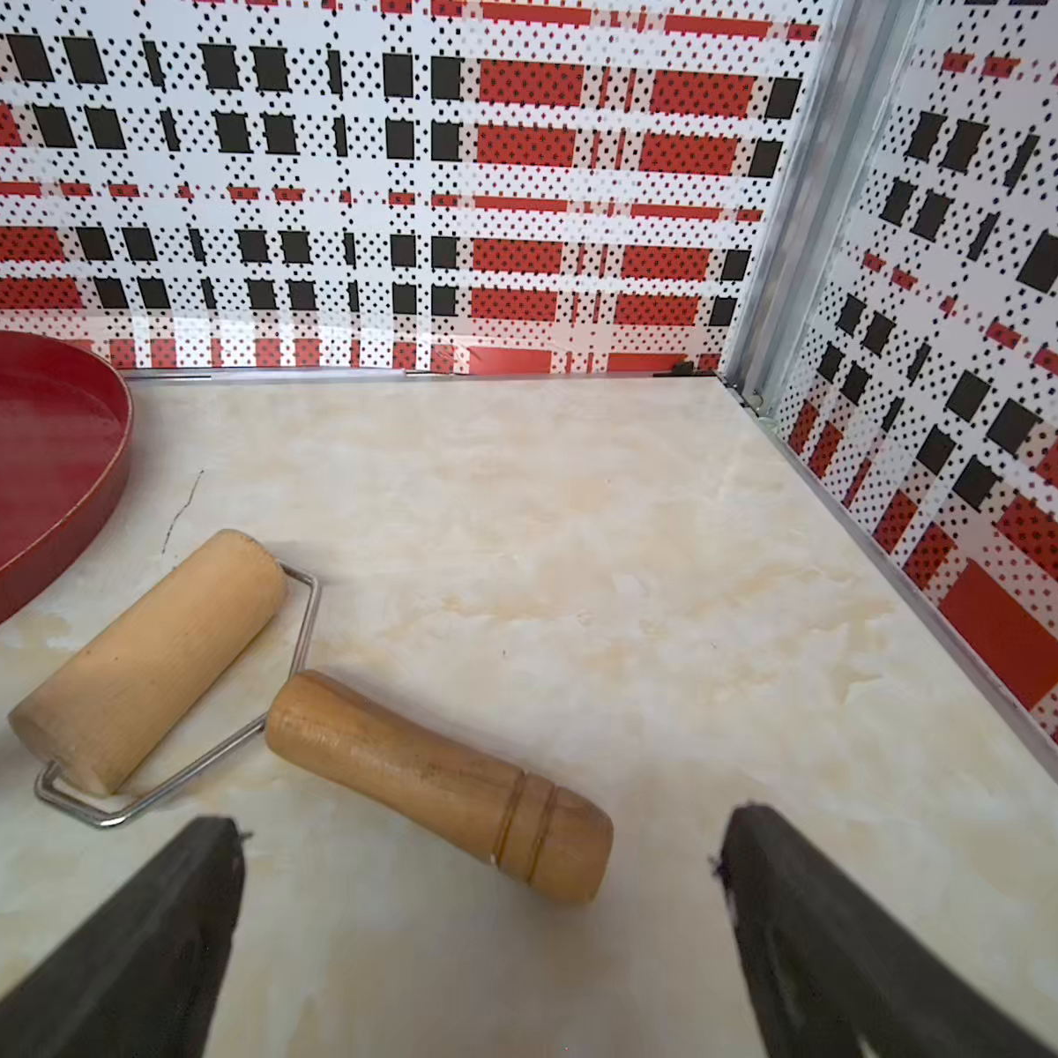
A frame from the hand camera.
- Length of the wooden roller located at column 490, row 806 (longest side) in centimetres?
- It's about 11.5 cm long.
